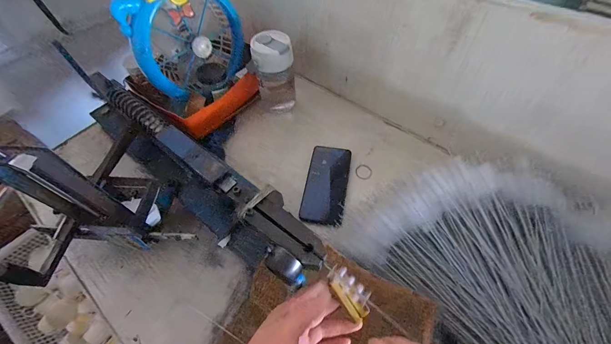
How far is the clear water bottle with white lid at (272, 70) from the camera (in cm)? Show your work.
Edge pixels: (268, 29), (280, 111)
Physical size across the line of sight ≈ 17.3 cm
Size in pixels = sqrt((280 - 268)^2 + (111 - 29)^2) = 83 px
Focal length ≈ 270 px
Depth = focal length * physical size / size in pixels = 270 * 17.3 / 83 = 56.3 cm
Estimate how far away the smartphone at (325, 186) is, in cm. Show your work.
Edge pixels: (332, 147), (319, 224)
Physical size across the line of sight ≈ 14.9 cm
Size in pixels = sqrt((332 - 319)^2 + (224 - 147)^2) = 78 px
Depth = focal length * physical size / size in pixels = 270 * 14.9 / 78 = 51.6 cm
